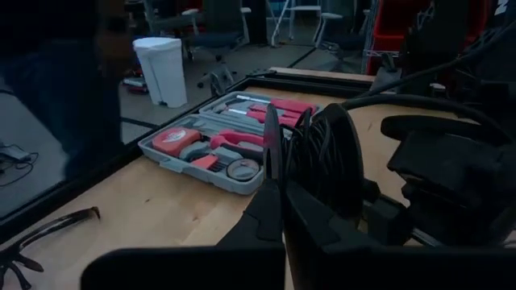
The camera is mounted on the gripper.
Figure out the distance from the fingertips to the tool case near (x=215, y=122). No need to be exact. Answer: 14 inches.
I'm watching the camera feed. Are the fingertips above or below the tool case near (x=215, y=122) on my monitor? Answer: Below.
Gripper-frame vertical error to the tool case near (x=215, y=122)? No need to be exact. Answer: Down by 2 inches.
